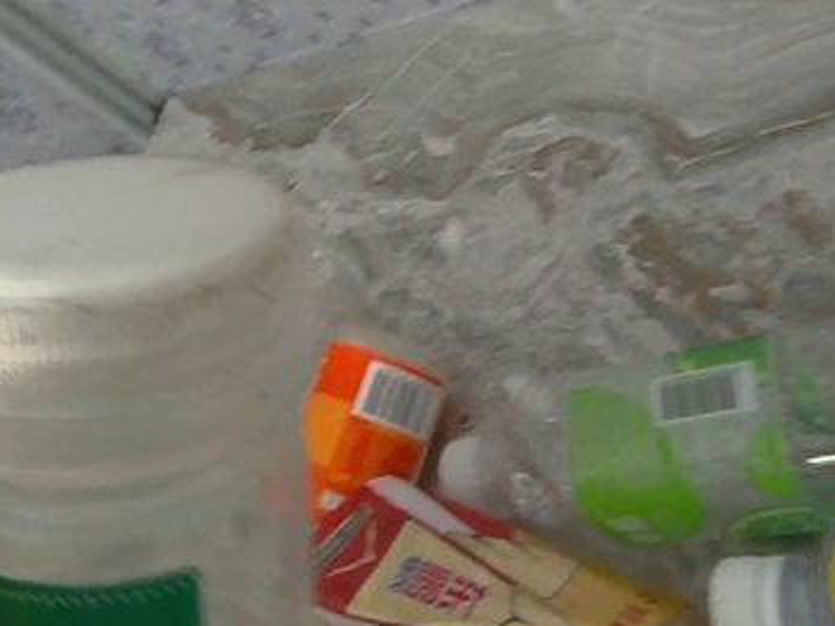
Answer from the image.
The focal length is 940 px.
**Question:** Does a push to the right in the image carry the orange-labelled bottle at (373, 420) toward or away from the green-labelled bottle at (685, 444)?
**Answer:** toward

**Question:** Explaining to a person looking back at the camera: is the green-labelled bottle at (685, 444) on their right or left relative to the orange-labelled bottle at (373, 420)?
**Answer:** left

